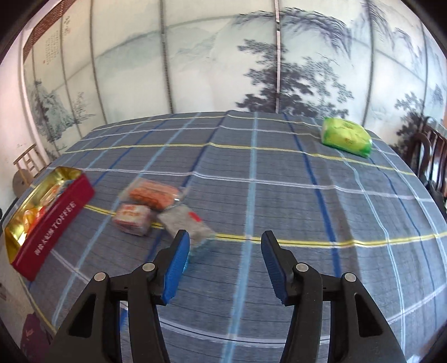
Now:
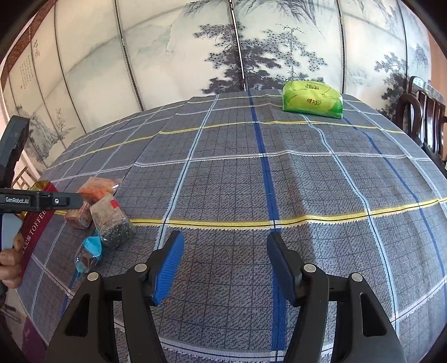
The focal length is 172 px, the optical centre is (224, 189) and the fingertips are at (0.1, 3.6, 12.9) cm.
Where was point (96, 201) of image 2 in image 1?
[160, 208]
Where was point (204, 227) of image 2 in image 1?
[285, 244]
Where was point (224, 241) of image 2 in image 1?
[301, 256]
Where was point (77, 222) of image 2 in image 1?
[136, 228]
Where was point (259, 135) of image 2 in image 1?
[309, 167]
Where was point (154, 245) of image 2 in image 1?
[241, 259]
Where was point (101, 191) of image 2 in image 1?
[164, 198]
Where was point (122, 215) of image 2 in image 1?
[210, 230]
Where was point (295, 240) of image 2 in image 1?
[347, 257]
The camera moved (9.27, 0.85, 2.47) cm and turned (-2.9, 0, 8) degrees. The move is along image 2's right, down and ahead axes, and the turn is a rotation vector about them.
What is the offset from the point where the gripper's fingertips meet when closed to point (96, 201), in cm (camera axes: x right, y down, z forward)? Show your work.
Same point in image 1: (160, 208)
Lens distortion: too large to triangulate
Estimated depth: about 18.7 cm
Right of the camera: about -17.4 cm
Down from the camera: about 1.6 cm
Offset = (right, down, depth) - fingertips = (-17.4, 1.6, 18.7) - (0.1, 3.6, 12.9) = (-17.5, -2.0, 5.8) cm
Between the fingers? no
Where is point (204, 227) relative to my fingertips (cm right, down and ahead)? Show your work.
Same point in image 1: (285, 244)
Lens distortion: small
Corrected for the turn = (285, 244) rotated by (2.9, 0, -8) degrees = (291, 226)
Parallax in x = 291 - 204 = 87 px
Pixels from centre = 291 - 224 = 67 px
Depth = (focal length * move right - pixels from centre * move ahead) / parallax = (172 * 9.27 - 67 * 2.47) / 87 = (1594.44 - 165.49) / 87 = 1428.95 / 87 = 16.4 cm
Right of the camera = (x - centre x) * depth / focal length = (204 - 224) * 16.4 / 172 = -1.9 cm
Down from the camera = (y - centre y) * depth / focal length = (227 - 189) * 16.4 / 172 = 3.6 cm
Offset = (right, down, depth) - fingertips = (-1.9, 3.6, 16.4) - (0.1, 3.6, 12.9) = (-2.0, 0.0, 3.5) cm
Between the fingers? no
